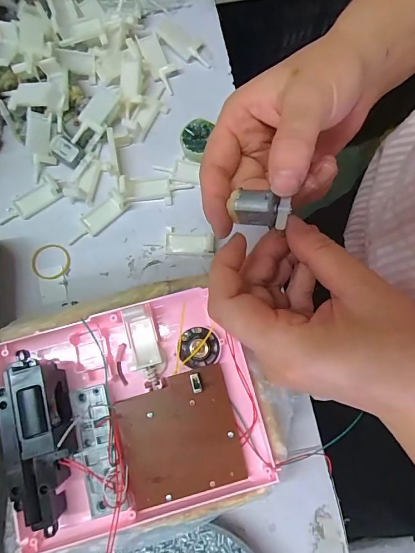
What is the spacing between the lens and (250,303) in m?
0.17

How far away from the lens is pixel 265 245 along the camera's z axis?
8.08 inches

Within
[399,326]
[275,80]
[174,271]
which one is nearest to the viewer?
[399,326]

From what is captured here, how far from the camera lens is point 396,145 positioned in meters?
0.29

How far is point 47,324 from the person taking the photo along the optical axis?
9.76 inches

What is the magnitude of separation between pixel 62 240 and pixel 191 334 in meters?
0.14

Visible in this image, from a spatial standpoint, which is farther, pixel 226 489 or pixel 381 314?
pixel 226 489

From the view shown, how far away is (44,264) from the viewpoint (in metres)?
0.29

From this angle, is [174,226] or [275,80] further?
[174,226]

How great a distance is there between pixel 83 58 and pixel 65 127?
0.230ft

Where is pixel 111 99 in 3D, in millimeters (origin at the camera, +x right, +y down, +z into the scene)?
(-82, -152, 310)

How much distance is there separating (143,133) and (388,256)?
22.5 centimetres

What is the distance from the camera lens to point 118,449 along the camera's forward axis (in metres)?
0.23

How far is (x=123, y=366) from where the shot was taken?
253 millimetres

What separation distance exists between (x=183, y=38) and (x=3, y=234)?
242mm

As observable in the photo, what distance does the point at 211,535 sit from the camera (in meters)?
0.24

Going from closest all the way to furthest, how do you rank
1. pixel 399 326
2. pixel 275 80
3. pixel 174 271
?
1. pixel 399 326
2. pixel 275 80
3. pixel 174 271

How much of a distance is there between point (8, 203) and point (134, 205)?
0.346 ft

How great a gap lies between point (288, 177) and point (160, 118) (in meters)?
0.19

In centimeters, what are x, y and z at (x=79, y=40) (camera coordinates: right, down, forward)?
(-11.2, -20.6, 31.6)

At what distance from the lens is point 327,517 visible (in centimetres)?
25.9

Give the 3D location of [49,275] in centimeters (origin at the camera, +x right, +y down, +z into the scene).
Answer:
(-12.8, -0.1, 29.3)

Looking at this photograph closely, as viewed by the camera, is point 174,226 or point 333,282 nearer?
point 333,282
